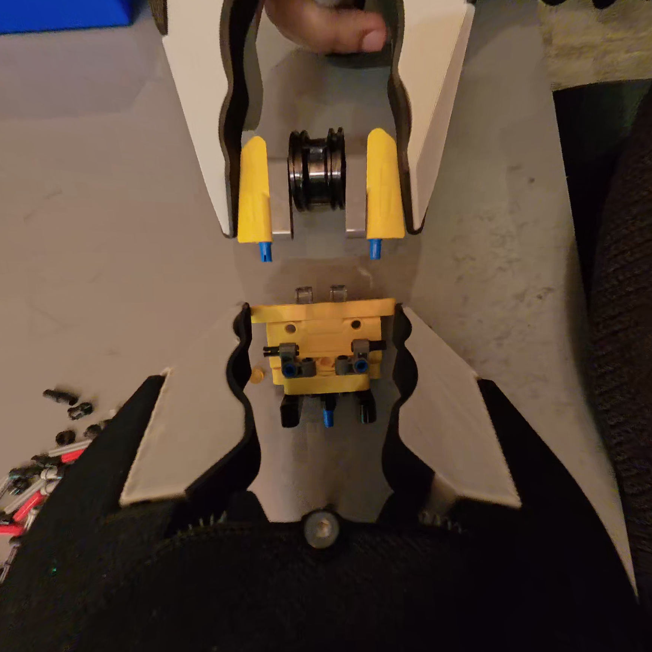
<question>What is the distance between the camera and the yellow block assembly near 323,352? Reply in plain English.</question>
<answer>Roughly 14.4 centimetres from the viewpoint.</answer>
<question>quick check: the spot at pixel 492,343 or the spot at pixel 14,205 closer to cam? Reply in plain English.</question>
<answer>Should be the spot at pixel 492,343.</answer>
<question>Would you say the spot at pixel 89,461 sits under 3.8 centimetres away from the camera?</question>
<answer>No.</answer>
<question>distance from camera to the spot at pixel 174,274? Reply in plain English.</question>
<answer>17.9 centimetres, roughly.</answer>
